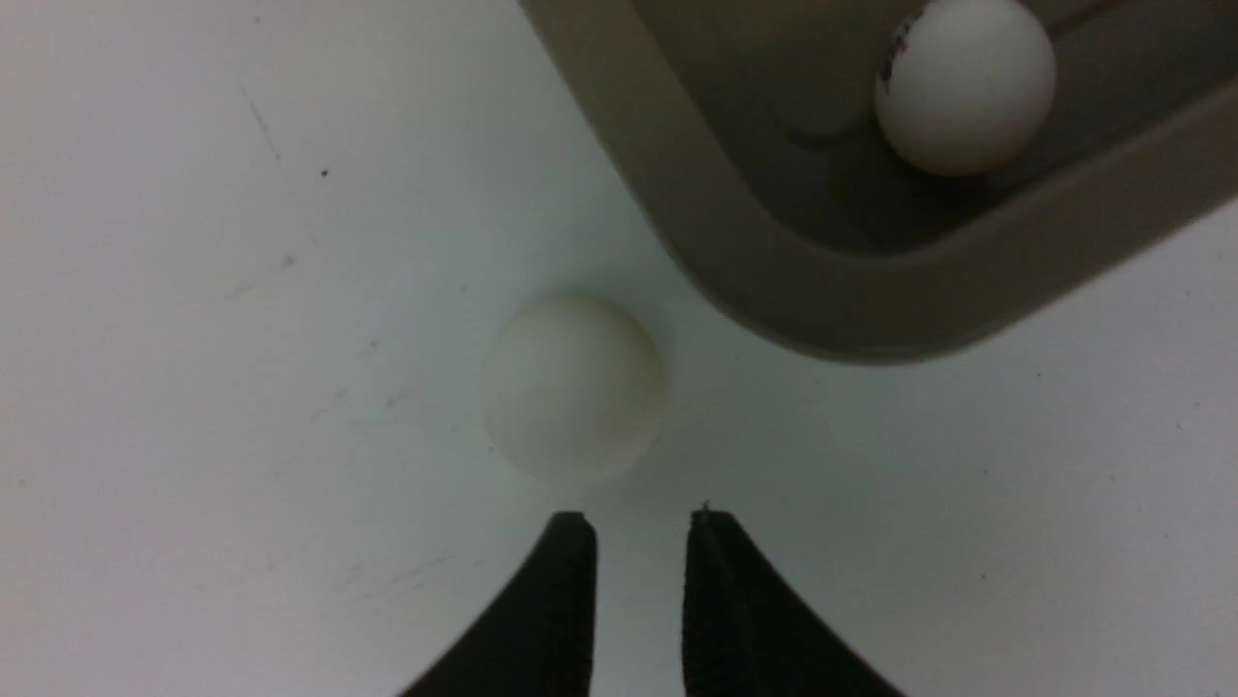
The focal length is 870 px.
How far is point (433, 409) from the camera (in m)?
0.206
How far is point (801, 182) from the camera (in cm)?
22.5
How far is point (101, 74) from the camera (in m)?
0.228
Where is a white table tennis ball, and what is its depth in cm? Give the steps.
Position in the image: (574, 383)
Edges: (573, 297), (573, 484)
Apparent size = 484 − 297 = 187 px
Real size ≈ 4.5 cm
Depth = focal length × real size / apparent size = 870 × 4.5 / 187 = 20.9 cm
